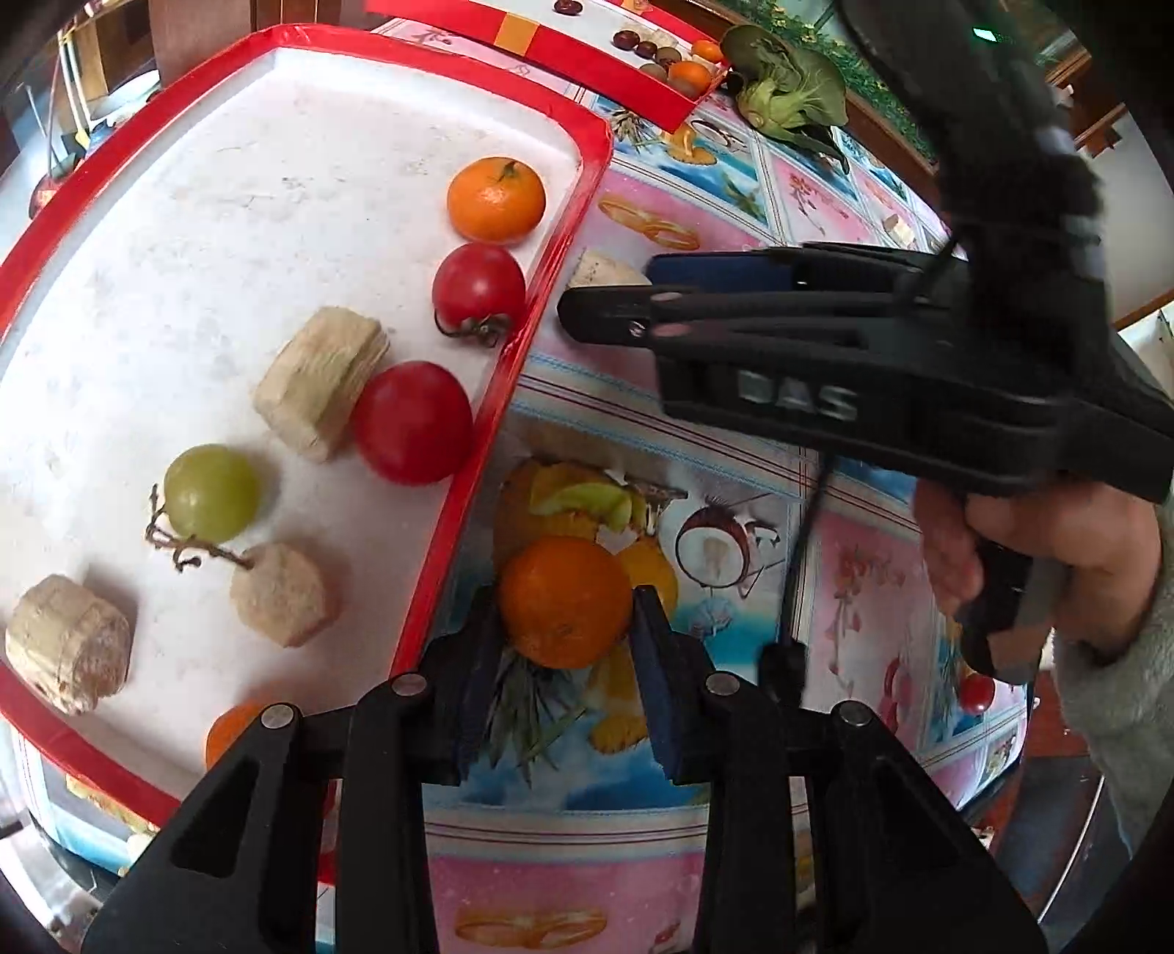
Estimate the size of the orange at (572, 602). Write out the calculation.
Actual size ≈ 3.3 cm
Opposite edges: (498, 602), (632, 602)
Size in the image = 632 − 498 = 134 px
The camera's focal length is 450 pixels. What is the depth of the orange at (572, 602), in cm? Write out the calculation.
Distance = focal length × actual size / size in the image = 450 × 3.3 / 134 = 11.1 cm
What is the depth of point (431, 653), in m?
0.089
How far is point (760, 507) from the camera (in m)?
0.168
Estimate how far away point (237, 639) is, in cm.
9.3
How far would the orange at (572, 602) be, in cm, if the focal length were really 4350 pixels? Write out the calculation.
Distance = focal length × actual size / size in the image = 4350 × 3.3 / 134 = 107.1 cm
